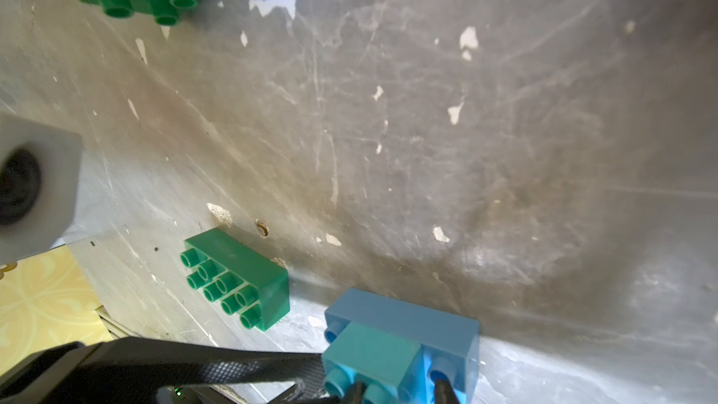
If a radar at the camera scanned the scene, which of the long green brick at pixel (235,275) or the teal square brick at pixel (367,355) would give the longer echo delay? the long green brick
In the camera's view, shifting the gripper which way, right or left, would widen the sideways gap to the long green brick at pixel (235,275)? right
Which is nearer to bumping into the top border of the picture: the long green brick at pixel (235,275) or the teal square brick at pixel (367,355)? the long green brick
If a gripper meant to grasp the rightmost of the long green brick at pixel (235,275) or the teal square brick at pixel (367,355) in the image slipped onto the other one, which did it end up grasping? the long green brick
